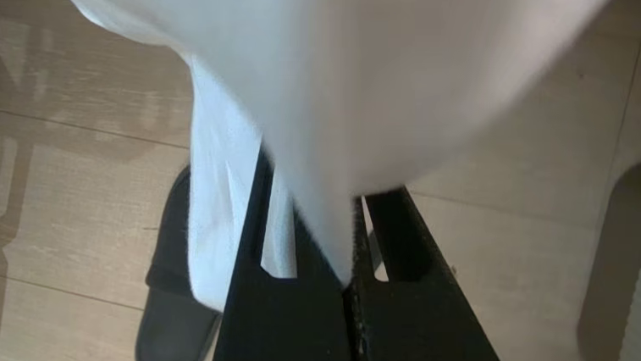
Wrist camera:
Straight-line distance, the dark slipper at (178, 306) to the pale wood floor at (77, 110): 0.264 meters.
For the pale wood floor at (77, 110) versus the point at (638, 247), closer to the camera is the point at (638, 247).
The distance separating the point at (638, 247) and the point at (78, 253) is roughly 0.618 meters.
Going straight from the point at (15, 350) to the point at (605, 69) covers 0.779 meters.
The distance of the point at (569, 185) from the point at (90, 215) is about 0.561 meters.
